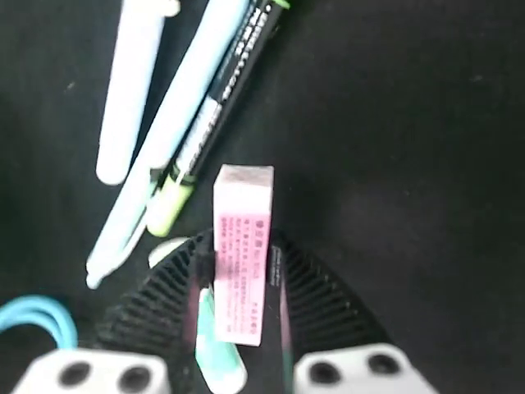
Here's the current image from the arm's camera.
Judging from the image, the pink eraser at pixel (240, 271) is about 0.07 m long.
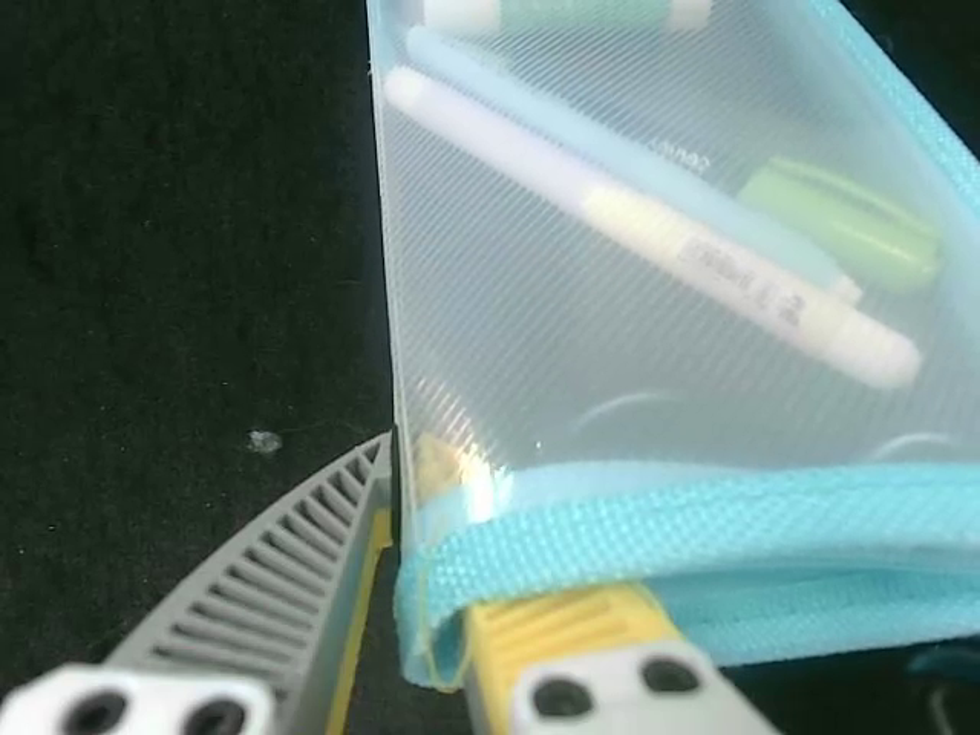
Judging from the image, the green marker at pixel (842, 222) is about 0.05 m long.
